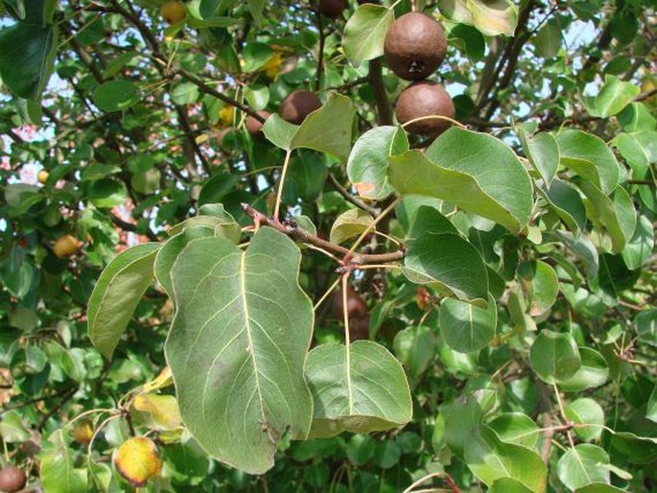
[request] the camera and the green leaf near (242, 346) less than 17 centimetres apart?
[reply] no
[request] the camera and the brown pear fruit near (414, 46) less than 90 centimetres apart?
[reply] yes
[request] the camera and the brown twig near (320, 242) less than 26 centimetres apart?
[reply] no
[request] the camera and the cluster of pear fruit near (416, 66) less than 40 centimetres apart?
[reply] no
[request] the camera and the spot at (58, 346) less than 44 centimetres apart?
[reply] no
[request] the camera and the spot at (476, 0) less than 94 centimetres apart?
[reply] yes
